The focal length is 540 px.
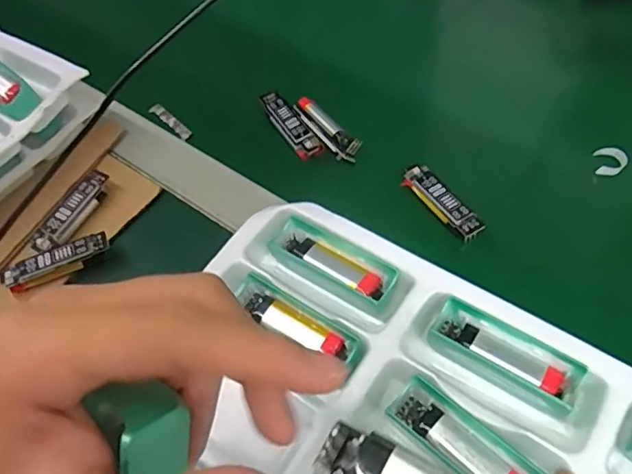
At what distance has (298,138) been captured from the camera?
408 mm

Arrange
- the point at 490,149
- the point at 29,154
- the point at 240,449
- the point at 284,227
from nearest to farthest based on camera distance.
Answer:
the point at 240,449 < the point at 284,227 < the point at 29,154 < the point at 490,149

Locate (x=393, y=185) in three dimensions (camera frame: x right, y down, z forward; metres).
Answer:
(0.156, -0.104, 1.102)

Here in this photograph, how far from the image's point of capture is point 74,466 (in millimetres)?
139

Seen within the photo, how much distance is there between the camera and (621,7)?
0.837 meters

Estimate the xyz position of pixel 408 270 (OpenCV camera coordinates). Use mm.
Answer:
(55, 20, 325)

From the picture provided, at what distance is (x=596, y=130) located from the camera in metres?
1.015

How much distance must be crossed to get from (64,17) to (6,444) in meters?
1.207

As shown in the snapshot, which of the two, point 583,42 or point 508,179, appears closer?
point 583,42

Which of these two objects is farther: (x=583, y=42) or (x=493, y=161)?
(x=493, y=161)

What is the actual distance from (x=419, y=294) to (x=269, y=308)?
0.290 ft

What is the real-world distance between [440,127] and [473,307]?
30.82 inches

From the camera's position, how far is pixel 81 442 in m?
0.143

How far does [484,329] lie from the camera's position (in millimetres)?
302

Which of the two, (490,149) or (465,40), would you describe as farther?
(490,149)

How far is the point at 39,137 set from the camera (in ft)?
1.295

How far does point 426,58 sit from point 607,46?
0.290 meters

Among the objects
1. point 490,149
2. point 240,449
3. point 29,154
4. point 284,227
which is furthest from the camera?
point 490,149

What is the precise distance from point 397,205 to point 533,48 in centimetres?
38.6

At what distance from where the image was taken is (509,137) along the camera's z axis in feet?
3.377

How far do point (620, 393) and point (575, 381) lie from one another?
2.1 cm

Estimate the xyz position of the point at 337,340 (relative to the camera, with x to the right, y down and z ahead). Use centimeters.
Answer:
(1.2, 5.8, 30.7)

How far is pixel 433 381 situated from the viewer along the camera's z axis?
28.7cm
